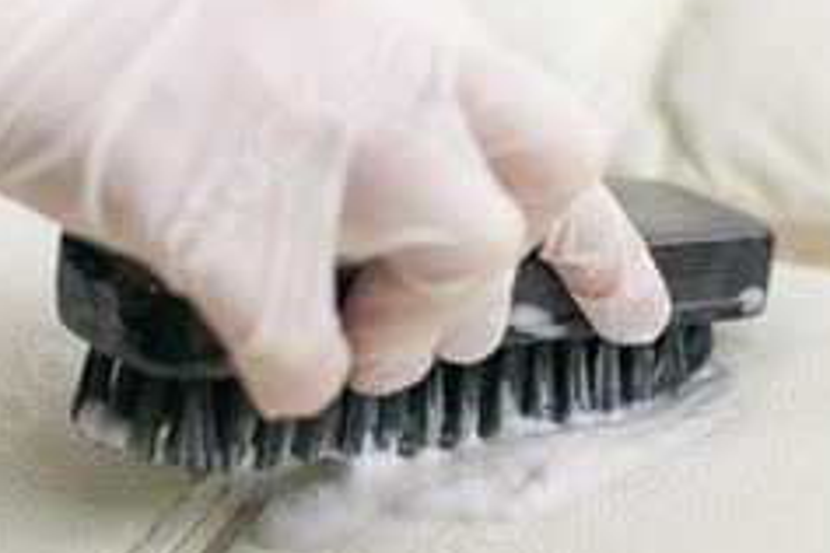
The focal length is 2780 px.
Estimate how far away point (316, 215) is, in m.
0.483
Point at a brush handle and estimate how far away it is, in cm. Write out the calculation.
Location: (541, 299)
Edges: (64, 320), (772, 257)
Size in pixels = √((772 - 64)² + (320 - 257)²) = 711 px
Real size ≈ 14.3 cm
Depth = focal length · real size / size in pixels = 2780 · 14.3 / 711 = 55.9 cm
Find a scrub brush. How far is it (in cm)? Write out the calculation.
Location: (450, 404)
Edges: (78, 397), (765, 299)
Size in pixels = √((765 - 78)² + (397 - 299)²) = 694 px
Real size ≈ 14.0 cm
Depth = focal length · real size / size in pixels = 2780 · 14.0 / 694 = 56.1 cm
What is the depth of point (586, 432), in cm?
58.0
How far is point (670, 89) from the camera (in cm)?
72.1
